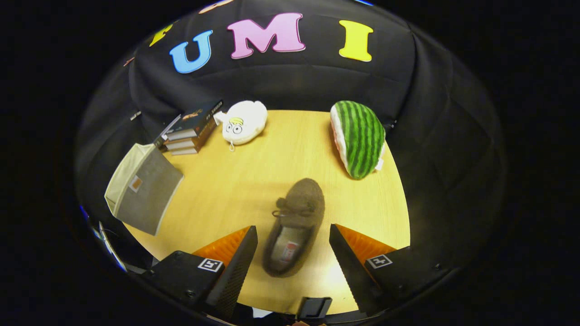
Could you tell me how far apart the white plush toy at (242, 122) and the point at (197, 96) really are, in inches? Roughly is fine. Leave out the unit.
22
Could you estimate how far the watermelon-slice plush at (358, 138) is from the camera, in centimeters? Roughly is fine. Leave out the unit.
33
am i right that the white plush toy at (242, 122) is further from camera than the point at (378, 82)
No
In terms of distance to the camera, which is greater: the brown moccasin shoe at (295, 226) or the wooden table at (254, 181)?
wooden table
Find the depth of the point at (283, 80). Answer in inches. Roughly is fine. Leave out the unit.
24
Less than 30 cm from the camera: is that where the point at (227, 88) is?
No
